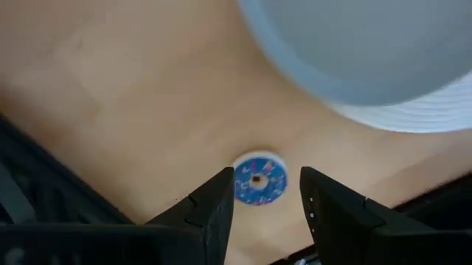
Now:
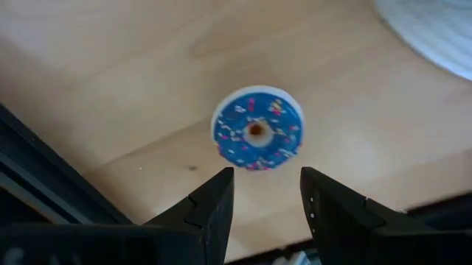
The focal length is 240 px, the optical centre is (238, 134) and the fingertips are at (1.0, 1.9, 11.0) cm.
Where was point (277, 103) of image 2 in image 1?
[269, 163]
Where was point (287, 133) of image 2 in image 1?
[277, 180]
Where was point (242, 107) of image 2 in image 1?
[247, 167]
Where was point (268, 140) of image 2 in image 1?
[265, 184]
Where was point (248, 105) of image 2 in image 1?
[251, 166]
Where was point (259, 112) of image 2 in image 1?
[258, 169]
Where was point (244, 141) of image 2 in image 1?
[250, 188]
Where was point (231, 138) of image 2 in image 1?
[241, 187]
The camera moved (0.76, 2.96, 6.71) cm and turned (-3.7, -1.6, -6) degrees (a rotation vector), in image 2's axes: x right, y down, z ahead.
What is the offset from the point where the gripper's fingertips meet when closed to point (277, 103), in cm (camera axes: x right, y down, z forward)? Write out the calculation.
Same point in image 1: (269, 163)
Lens distortion: small
Corrected for the turn = (269, 163) rotated by (3.7, 1.6, 6) degrees = (273, 151)
Disparity in y = 151 − 103 = 48 px
Pixels from centre = 151 − 134 = 17 px
Depth = (focal length × move down − pixels from centre × move ahead) / disparity = (240 × 2.96 − 17 × 6.71) / 48 = (710.4 − 114.07) / 48 = 596.33 / 48 = 12.4 cm
Right of the camera = (x − centre x) × depth / focal length = (277 − 238) × 12.4 / 240 = 2.0 cm
Down from the camera = (y − centre y) × depth / focal length = (103 − 134) × 12.4 / 240 = -1.6 cm
From the fingertips = (right, down, depth) − fingertips = (2.0, -1.6, 12.4) − (1.0, 1.9, 11.0) = (1.0, -3.5, 1.4) cm
Between the fingers? no
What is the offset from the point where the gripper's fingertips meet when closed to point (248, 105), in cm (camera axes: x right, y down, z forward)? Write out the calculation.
Same point in image 1: (251, 166)
Lens distortion: small
Corrected for the turn = (251, 166) rotated by (3.7, 1.6, 6) degrees = (255, 152)
Disparity in y = 152 − 105 = 47 px
Pixels from centre = 152 − 134 = 18 px
Depth = (focal length × move down − pixels from centre × move ahead) / disparity = (240 × 2.96 − 18 × 6.71) / 47 = (710.4 − 120.78) / 47 = 589.62 / 47 = 12.5 cm
Right of the camera = (x − centre x) × depth / focal length = (248 − 238) × 12.5 / 240 = 0.5 cm
Down from the camera = (y − centre y) × depth / focal length = (105 − 134) × 12.5 / 240 = -1.5 cm
From the fingertips = (right, down, depth) − fingertips = (0.5, -1.5, 12.5) − (1.0, 1.9, 11.0) = (-0.5, -3.4, 1.5) cm
Between the fingers? no
